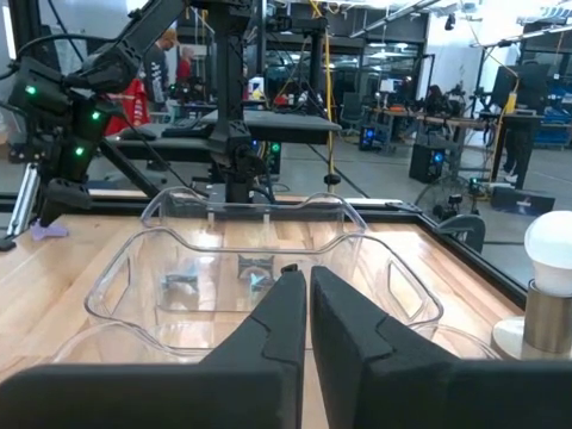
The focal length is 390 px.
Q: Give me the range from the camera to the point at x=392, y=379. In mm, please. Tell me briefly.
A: 54 millimeters.
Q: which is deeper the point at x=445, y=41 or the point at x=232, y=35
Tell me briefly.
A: the point at x=445, y=41
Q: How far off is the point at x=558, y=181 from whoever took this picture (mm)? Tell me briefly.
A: 3942 millimeters or so.
